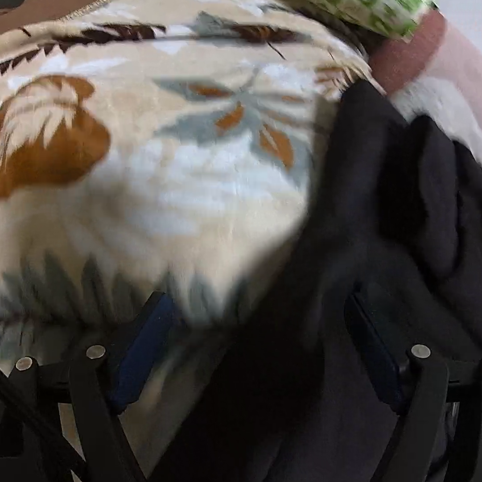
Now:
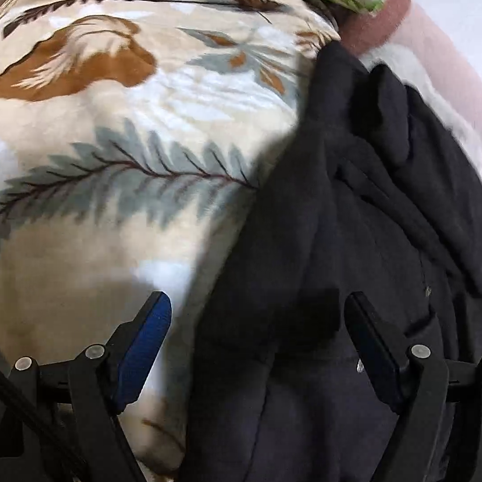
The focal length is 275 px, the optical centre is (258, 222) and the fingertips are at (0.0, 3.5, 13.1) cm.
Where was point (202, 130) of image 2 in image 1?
[157, 253]
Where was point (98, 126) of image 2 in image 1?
[23, 253]
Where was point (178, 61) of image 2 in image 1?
[142, 133]
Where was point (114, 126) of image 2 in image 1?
[38, 259]
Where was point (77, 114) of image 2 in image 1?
[6, 230]
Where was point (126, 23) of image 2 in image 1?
[77, 85]
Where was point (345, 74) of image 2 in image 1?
[375, 131]
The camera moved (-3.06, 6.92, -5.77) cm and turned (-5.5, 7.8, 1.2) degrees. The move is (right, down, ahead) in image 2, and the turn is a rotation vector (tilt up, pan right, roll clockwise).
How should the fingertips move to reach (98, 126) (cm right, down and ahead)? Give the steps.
In image 1: (23, 253)
Lens distortion: too large to triangulate
Depth ~ 13.9 cm
Right of the camera ~ -9.7 cm
Down from the camera ~ -5.9 cm
Offset = (right, down, depth) - fingertips = (-9.7, -5.9, 13.9) - (0.0, 3.5, 13.1) = (-9.7, -9.4, 0.8) cm
Between the fingers? no
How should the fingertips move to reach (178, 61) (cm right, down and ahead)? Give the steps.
In image 1: (142, 133)
Lens distortion: large, but it mostly cancels out here
With the camera's turn undone = (142, 133) rotated by (5.5, -7.8, -1.2) degrees = (87, 98)
Parallax in x = 87 - 178 = -91 px
Pixels from centre = 87 - 258 = -171 px
Depth = (focal length * move right - pixels from centre * move ahead) / parallax = (275 * (-3.06) - (-171) * (-5.77)) / (-91) = (-841.5 - 986.67) / (-91) = -1828.17 / (-91) = 20.1 cm
Right of the camera ~ -6.9 cm
Down from the camera ~ -14.0 cm
Offset = (right, down, depth) - fingertips = (-6.9, -14.0, 20.1) - (0.0, 3.5, 13.1) = (-6.9, -17.5, 7.0) cm
Between the fingers? no
